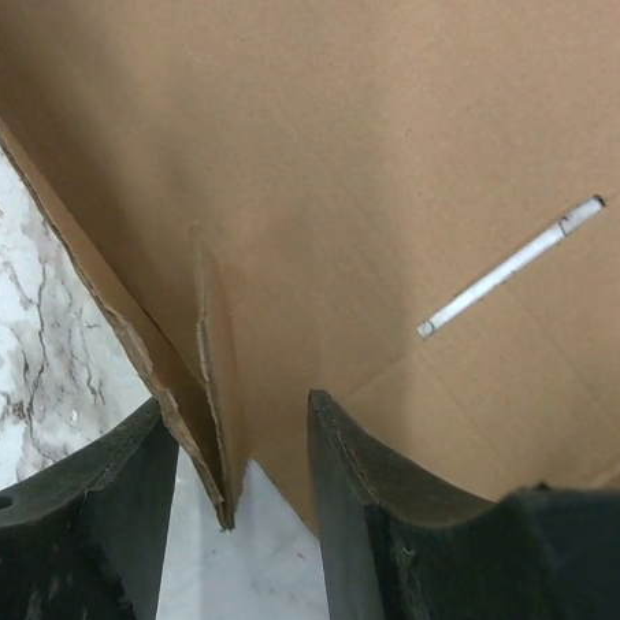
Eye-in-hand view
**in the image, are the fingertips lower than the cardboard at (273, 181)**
yes

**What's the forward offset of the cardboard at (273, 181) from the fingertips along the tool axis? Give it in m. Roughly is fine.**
0.05

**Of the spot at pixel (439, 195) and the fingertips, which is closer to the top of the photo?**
the spot at pixel (439, 195)

